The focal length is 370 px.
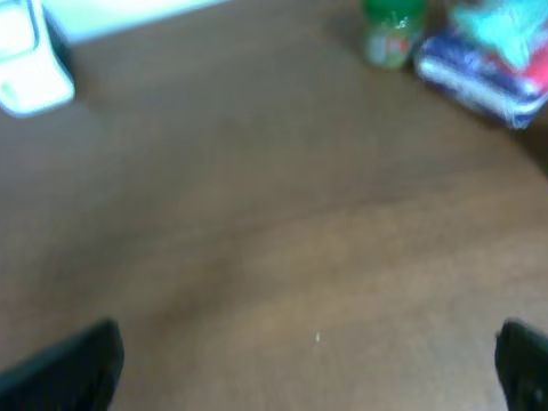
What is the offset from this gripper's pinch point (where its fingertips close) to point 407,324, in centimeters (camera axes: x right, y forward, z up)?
(10.1, 19.9, -6.3)

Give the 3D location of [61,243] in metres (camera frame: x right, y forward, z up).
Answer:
(-0.218, 0.398, -0.039)

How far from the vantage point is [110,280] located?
367mm

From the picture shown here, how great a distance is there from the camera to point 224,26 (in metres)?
0.533

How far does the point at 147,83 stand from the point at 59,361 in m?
0.482

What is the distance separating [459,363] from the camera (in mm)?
273

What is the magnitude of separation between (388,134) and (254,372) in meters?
0.268

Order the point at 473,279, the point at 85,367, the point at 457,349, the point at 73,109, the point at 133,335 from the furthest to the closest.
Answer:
the point at 73,109
the point at 133,335
the point at 473,279
the point at 457,349
the point at 85,367

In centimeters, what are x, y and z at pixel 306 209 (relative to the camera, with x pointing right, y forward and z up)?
(3.3, 36.3, -0.4)

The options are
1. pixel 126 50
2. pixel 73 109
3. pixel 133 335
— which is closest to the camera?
pixel 133 335

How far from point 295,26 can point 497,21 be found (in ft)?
0.880

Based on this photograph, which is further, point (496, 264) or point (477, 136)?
point (477, 136)

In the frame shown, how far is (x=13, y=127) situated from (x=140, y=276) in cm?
30.6

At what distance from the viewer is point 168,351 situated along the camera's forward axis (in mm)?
323

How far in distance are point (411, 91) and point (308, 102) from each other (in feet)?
0.389

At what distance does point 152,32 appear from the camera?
0.557 m

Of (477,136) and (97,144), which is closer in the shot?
(477,136)

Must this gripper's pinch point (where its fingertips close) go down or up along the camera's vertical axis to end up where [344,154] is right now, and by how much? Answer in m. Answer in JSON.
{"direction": "up", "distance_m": 0.088}

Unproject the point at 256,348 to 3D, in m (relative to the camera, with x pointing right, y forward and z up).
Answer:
(-0.014, 0.309, -0.119)

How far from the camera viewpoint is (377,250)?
32.9 centimetres

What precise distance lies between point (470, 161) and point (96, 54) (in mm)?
525

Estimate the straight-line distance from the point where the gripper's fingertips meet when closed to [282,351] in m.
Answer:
0.226

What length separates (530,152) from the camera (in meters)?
0.347

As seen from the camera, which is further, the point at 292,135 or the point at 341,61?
the point at 341,61

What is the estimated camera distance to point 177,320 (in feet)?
1.098

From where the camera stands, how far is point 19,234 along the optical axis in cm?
41.5

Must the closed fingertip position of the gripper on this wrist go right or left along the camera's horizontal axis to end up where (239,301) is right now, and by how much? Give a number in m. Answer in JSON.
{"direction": "left", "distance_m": 0.038}
